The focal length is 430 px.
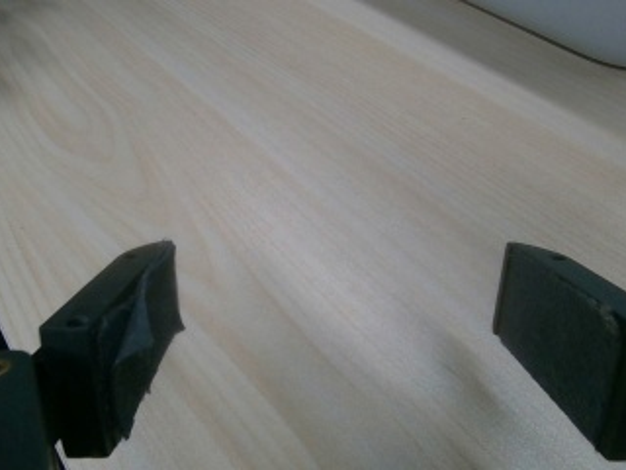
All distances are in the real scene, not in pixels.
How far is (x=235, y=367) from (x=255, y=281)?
1.12 inches

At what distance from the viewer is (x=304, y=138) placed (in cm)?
17.2

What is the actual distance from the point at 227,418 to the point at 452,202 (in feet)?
0.34

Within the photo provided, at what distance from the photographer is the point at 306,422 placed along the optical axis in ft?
0.39

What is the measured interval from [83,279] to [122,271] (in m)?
0.08

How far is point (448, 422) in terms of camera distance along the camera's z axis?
0.381 feet

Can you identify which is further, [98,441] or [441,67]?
[441,67]

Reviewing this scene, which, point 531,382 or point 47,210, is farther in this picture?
point 47,210

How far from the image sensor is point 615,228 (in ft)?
0.47

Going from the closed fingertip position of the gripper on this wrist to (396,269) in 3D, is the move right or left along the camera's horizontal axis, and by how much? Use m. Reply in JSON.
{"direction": "right", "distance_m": 0.023}

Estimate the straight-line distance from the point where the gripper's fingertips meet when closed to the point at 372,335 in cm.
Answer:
3.2

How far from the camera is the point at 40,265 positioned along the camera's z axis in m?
0.15

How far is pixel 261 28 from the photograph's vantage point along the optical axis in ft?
0.69

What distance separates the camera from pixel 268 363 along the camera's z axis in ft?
0.42

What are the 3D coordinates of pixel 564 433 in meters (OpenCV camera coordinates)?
(0.066, 0.052, 0.113)

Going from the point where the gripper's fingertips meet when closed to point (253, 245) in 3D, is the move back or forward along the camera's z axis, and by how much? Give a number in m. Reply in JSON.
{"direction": "forward", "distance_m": 0.036}

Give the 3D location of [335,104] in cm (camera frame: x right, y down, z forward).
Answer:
(0.9, -5.5, 18.1)

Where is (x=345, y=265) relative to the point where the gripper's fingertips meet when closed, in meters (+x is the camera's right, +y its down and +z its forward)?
(0.006, 0.004, 0.030)

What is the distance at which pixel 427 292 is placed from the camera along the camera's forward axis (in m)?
0.14

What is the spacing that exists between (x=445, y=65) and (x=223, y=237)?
0.402 ft

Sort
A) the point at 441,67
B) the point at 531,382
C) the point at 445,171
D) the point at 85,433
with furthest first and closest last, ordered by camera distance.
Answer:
the point at 441,67, the point at 445,171, the point at 531,382, the point at 85,433

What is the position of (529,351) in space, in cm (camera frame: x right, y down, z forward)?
(4.3, 2.3, 8.6)

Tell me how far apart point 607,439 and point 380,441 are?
59 mm

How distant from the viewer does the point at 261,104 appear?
0.605 ft

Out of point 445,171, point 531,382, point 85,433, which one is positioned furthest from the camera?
point 445,171

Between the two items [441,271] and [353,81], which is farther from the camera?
[353,81]

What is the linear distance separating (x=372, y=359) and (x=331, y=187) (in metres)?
0.06
